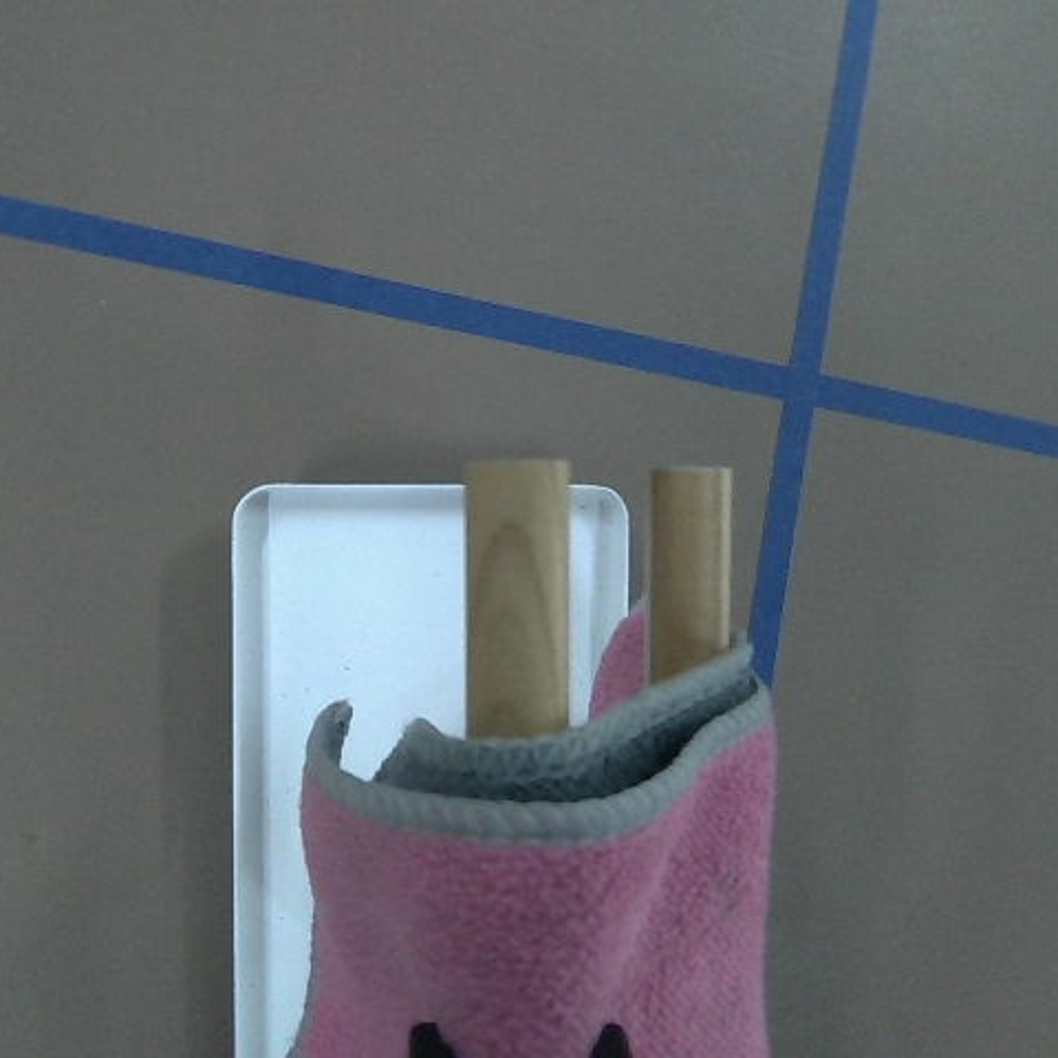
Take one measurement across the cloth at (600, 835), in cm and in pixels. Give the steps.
Real span ≈ 5.4 cm
Endpoints: (303, 835), (768, 835)
Span in the image = 768 − 303 = 465 px
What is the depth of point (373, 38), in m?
0.277
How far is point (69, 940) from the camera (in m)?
0.266
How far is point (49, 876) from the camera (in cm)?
26.5
